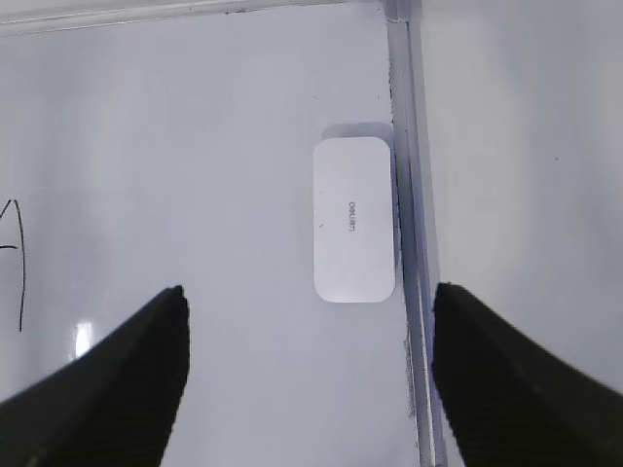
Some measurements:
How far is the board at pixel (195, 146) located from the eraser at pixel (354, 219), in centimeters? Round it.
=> 16 centimeters
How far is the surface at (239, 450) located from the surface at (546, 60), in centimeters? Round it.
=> 41 centimeters
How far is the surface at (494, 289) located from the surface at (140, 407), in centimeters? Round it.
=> 34 centimeters
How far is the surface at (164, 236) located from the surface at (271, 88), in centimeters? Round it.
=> 16 centimeters
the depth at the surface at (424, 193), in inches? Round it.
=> 16 inches
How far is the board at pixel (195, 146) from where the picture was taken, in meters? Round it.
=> 0.43 meters
